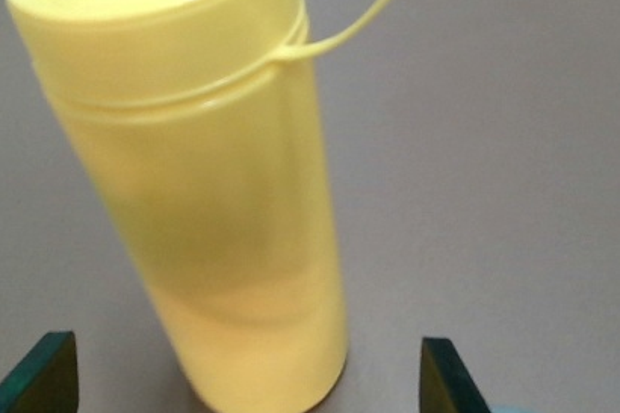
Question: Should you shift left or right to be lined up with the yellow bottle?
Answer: Left.

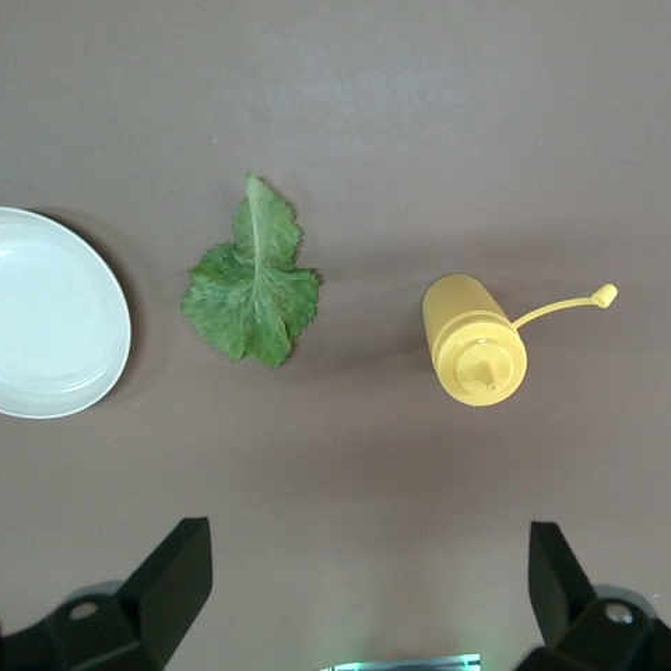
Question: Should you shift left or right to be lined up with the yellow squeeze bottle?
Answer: Right.

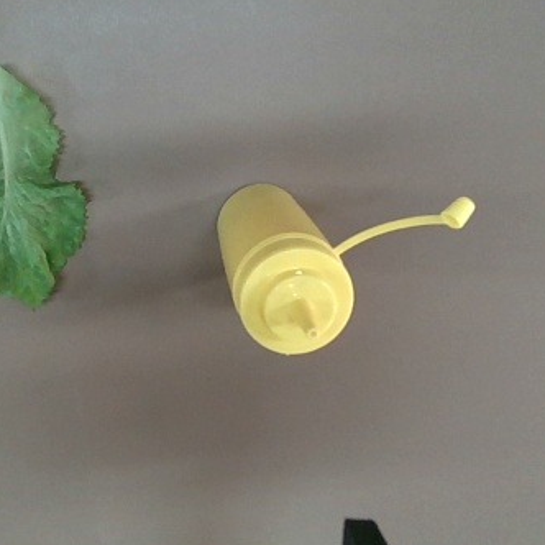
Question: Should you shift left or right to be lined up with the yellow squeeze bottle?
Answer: Right.

